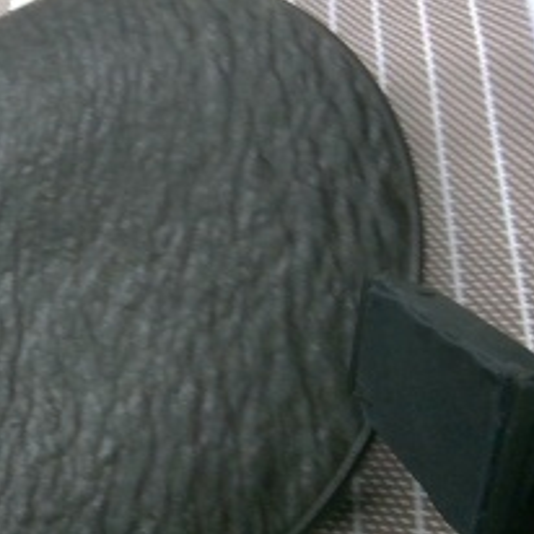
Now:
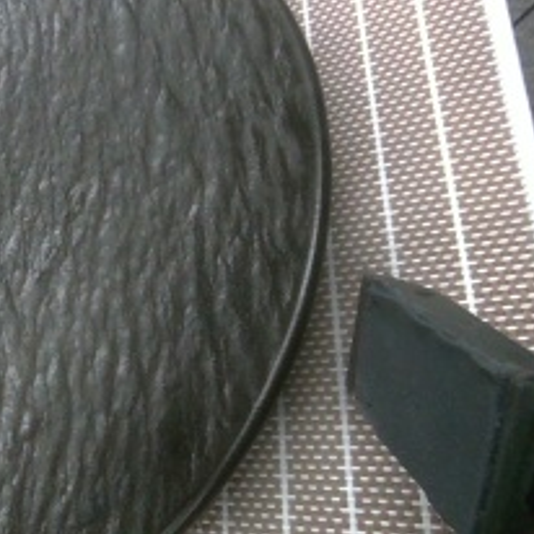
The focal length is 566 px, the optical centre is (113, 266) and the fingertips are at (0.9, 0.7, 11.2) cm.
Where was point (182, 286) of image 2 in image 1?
[271, 334]
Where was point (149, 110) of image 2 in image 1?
[238, 167]
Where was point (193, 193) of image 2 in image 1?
[282, 249]
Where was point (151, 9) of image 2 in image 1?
[245, 76]
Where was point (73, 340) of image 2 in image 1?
[156, 374]
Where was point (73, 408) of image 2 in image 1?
[158, 437]
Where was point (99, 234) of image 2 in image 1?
[185, 277]
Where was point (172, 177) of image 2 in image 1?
[261, 232]
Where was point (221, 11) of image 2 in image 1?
[318, 89]
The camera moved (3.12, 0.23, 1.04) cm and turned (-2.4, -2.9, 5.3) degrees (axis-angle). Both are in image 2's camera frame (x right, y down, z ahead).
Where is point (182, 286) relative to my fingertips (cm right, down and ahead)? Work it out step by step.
Same point in image 1: (271, 334)
Lens distortion: small
Corrected for the turn = (271, 334) rotated by (2.4, 2.9, -5.3) degrees = (306, 295)
Shift in x = 306 - 182 = 124 px
Pixels from centre = 306 - 113 = 193 px
Depth = (focal length * move right - pixels from centre * move ahead) / shift = (566 * 3.12 - 193 * 1.04) / 124 = (1765.92 - 200.72) / 124 = 1565.2 / 124 = 12.6 cm
Right of the camera = (x - centre x) * depth / focal length = (182 - 113) * 12.6 / 566 = 1.5 cm
Down from the camera = (y - centre y) * depth / focal length = (286 - 266) * 12.6 / 566 = 0.4 cm
Offset = (right, down, depth) - fingertips = (1.5, 0.4, 12.6) - (0.9, 0.7, 11.2) = (0.6, -0.3, 1.4) cm
Would the fingertips close on that exact spot? maybe
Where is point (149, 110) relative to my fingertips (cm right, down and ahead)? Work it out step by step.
Same point in image 1: (238, 167)
Lens distortion: small
Corrected for the turn = (238, 167) rotated by (2.4, 2.9, -5.3) degrees = (259, 128)
Shift in x = 259 - 149 = 110 px
Pixels from centre = 259 - 113 = 146 px
Depth = (focal length * move right - pixels from centre * move ahead) / shift = (566 * 3.12 - 146 * 1.04) / 110 = (1765.92 - 151.84) / 110 = 1614.08 / 110 = 14.7 cm
Right of the camera = (x - centre x) * depth / focal length = (149 - 113) * 14.7 / 566 = 0.9 cm
Down from the camera = (y - centre y) * depth / focal length = (110 - 266) * 14.7 / 566 = -4.1 cm
Offset = (right, down, depth) - fingertips = (0.9, -4.1, 14.7) - (0.9, 0.7, 11.2) = (0.0, -4.8, 3.5) cm
Would the fingertips close on that exact spot? no
